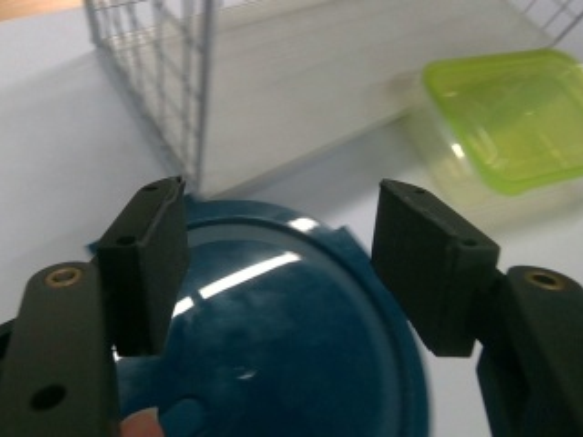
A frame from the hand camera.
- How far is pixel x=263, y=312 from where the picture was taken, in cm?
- ~21.2 cm
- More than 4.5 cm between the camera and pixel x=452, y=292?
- yep
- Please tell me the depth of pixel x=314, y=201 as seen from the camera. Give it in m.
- ~0.266 m
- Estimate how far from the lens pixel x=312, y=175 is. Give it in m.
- ~0.276 m
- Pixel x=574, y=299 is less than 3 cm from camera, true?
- nope
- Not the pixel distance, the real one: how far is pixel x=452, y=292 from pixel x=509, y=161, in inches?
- ~8.4 in
